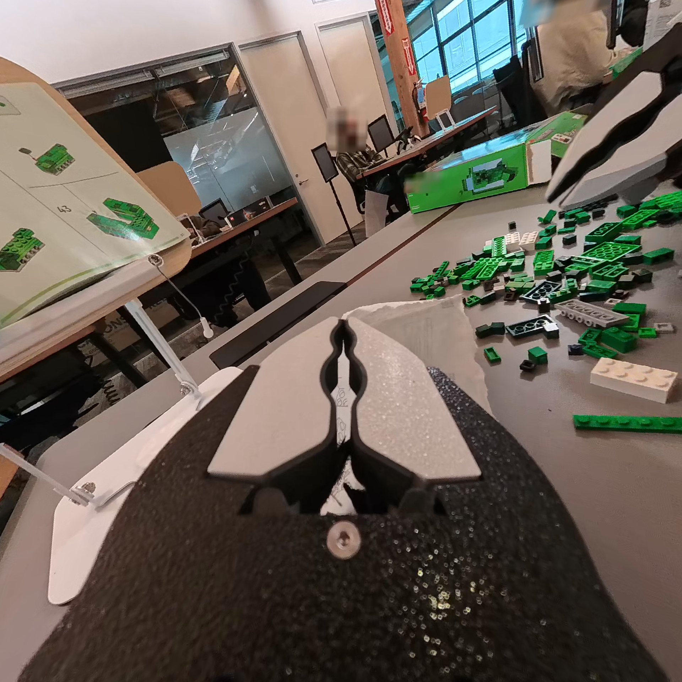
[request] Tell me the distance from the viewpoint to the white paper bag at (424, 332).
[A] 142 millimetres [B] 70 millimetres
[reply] A
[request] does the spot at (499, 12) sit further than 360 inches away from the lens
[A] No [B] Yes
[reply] A
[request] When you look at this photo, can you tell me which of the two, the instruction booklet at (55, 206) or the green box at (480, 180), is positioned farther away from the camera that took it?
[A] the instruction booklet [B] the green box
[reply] B
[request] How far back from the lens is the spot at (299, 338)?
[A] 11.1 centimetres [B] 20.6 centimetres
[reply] A
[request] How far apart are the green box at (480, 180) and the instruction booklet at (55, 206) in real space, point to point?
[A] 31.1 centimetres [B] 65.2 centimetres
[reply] B
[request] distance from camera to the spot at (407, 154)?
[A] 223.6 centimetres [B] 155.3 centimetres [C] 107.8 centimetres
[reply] A
